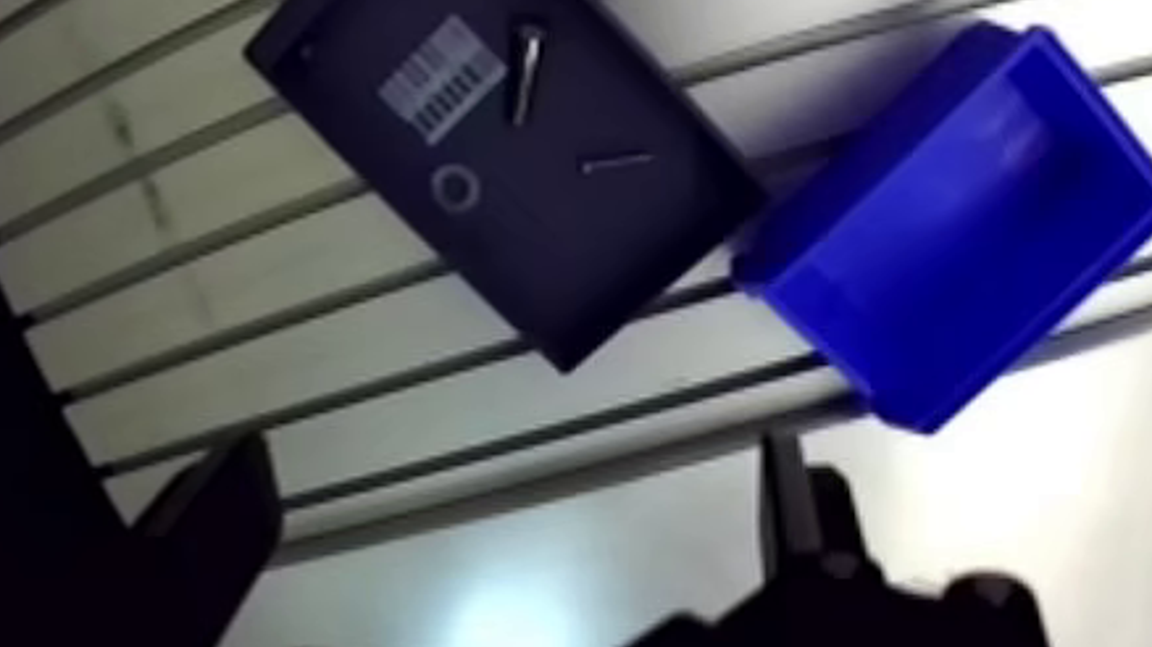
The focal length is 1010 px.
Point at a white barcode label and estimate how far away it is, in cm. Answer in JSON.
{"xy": [448, 77], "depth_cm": 42.7}
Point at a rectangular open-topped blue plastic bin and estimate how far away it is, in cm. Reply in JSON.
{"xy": [992, 193], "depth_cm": 45.9}
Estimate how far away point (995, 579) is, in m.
0.118
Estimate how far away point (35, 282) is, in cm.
46.6
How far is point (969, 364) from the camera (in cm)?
42.5
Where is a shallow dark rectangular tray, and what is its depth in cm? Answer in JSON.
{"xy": [569, 245], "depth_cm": 45.9}
